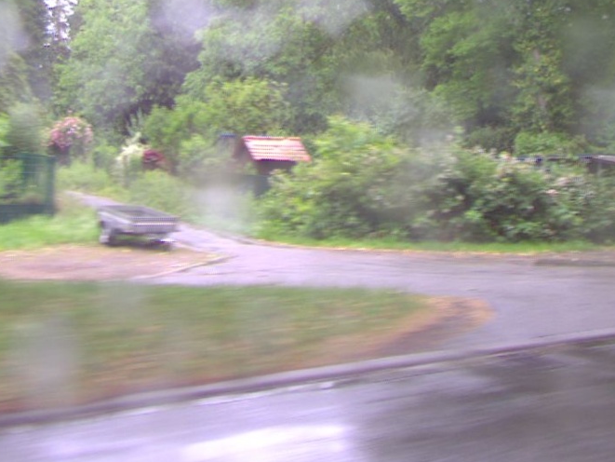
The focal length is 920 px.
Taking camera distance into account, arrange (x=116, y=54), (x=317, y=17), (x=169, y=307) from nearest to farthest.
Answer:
1. (x=169, y=307)
2. (x=317, y=17)
3. (x=116, y=54)

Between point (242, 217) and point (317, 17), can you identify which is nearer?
point (242, 217)

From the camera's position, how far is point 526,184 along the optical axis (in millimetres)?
23686

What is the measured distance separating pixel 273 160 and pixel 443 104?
950 inches

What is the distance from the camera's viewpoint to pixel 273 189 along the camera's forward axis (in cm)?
2594

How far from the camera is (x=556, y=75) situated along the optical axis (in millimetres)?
48922

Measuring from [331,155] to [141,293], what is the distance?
16.2m

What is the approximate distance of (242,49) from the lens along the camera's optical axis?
60160 millimetres

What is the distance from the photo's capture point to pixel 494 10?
49.0 m

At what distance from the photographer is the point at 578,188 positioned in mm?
25008

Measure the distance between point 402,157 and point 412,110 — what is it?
2680cm

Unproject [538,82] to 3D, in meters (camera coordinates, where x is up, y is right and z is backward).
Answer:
(7.40, 11.71, -48.29)

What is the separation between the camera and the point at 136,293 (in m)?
7.69

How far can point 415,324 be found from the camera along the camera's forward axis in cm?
783

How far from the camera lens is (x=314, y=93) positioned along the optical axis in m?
60.7

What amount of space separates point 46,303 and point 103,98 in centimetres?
6550

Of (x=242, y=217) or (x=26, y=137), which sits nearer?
(x=242, y=217)

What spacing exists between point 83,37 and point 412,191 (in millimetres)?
54157

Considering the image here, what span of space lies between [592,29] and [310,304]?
163ft

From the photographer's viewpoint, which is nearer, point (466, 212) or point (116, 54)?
point (466, 212)

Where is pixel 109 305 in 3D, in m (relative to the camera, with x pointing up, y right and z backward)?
(-0.55, -1.54, -6.99)

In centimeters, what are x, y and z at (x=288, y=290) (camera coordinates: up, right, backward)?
(-51, -19, -848)

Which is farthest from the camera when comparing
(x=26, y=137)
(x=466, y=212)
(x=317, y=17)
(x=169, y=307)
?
(x=317, y=17)
